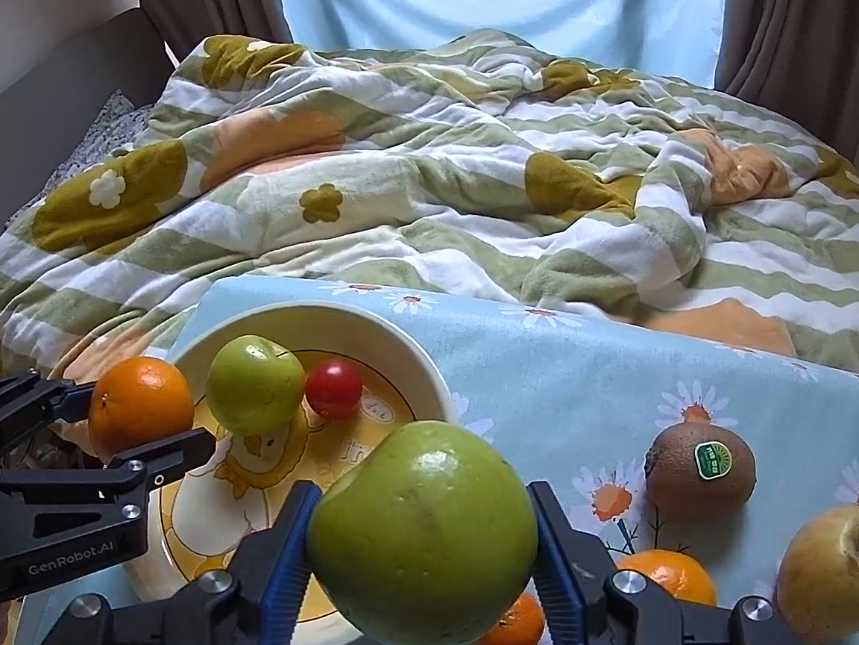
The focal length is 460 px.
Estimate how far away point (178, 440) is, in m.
0.178
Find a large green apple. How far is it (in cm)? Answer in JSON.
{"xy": [423, 540], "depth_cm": 8.1}
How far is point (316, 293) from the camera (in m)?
0.325
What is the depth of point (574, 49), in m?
1.029
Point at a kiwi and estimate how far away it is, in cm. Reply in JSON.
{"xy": [700, 469], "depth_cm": 18.2}
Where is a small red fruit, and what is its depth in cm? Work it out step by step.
Location: (332, 384)
Opposite edges: (333, 357), (333, 419)
Size in pixels = 419 − 357 = 62 px
Actual size ≈ 3.3 cm
Distance from the camera = focal length × actual size ÷ size in pixels = 460 × 3.3 ÷ 62 = 24.5 cm
